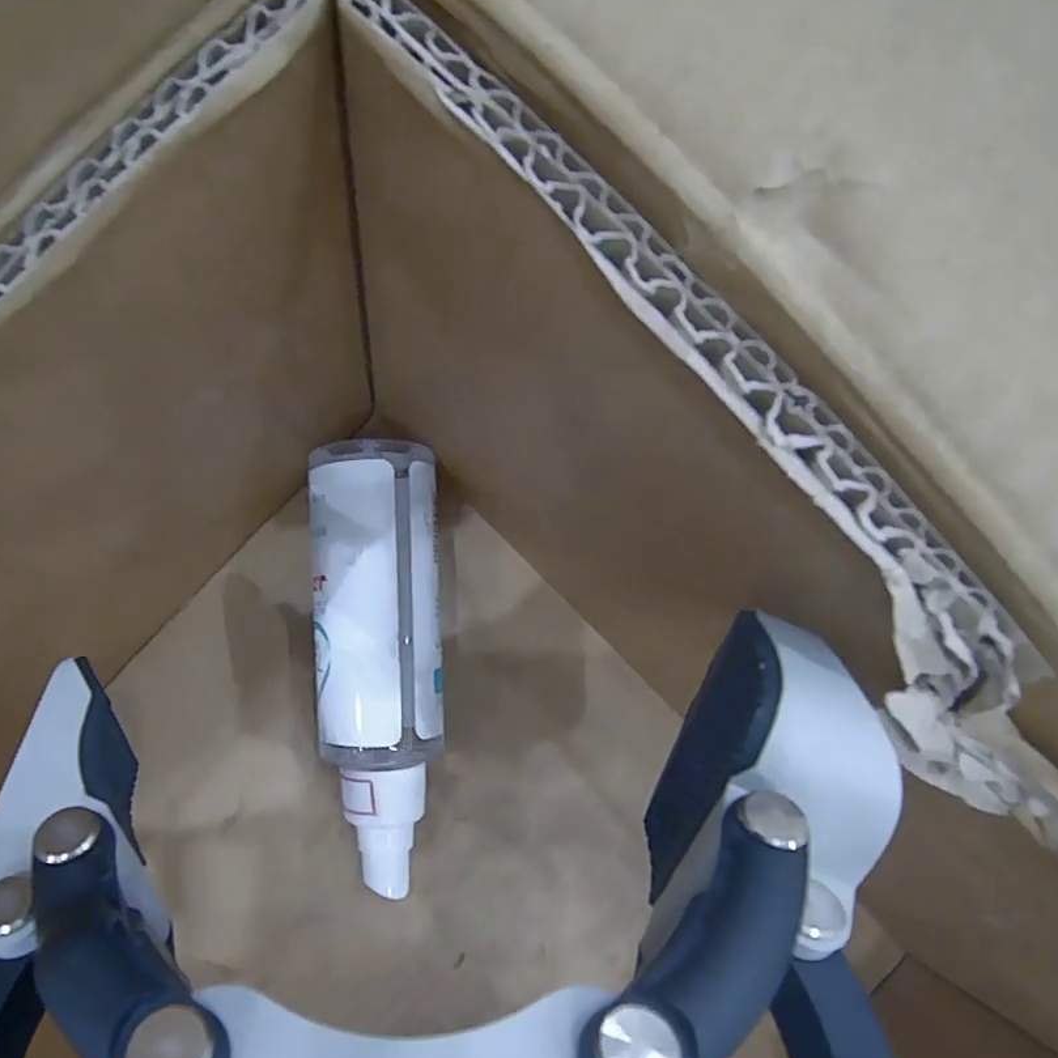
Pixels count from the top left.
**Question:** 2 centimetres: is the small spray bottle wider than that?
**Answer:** yep

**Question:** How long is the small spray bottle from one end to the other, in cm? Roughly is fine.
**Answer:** 14

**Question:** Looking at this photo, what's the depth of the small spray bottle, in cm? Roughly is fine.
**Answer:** 18

